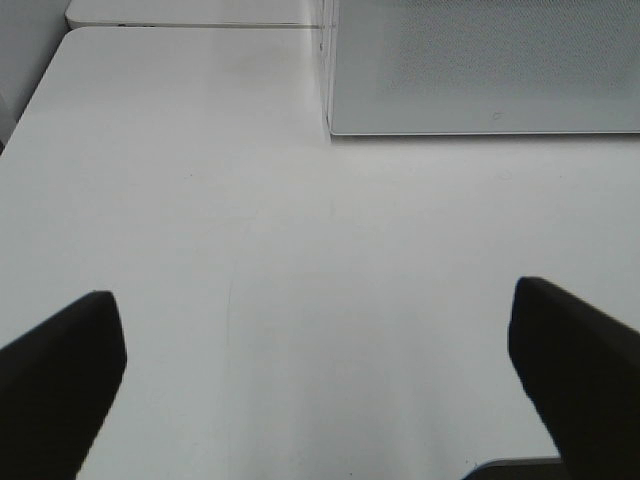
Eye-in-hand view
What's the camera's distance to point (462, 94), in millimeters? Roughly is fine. Looks like 501 mm.
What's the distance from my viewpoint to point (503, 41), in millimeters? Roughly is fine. Estimated at 456 mm.
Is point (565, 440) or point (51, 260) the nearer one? Point (565, 440), by the look of it.
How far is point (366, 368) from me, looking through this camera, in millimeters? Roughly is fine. I'd estimate 381 mm.
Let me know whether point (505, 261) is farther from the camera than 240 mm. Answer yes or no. yes
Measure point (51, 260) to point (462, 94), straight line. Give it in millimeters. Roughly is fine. approx 418 mm
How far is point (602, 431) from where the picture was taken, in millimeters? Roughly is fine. 90 mm from the camera.
